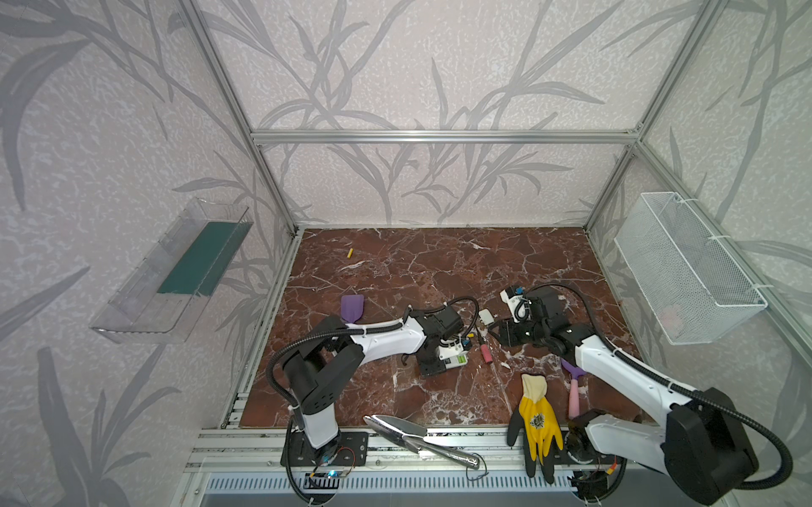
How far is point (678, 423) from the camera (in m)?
0.41
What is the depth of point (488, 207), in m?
1.24
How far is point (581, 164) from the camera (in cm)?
108.3
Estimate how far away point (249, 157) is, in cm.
99.8
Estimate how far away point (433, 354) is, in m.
0.75
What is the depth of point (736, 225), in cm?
69.4
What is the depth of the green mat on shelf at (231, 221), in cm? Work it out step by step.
Opposite edges: (209, 220), (253, 222)
True size ≈ 11.8 cm
Size in the image = √((253 - 209)² + (222 - 220)²) = 44 px
Focal length ≈ 310 px
Distance from the camera = focal length × true size / size in the image = 310 × 11.8 / 44 = 83.1 cm
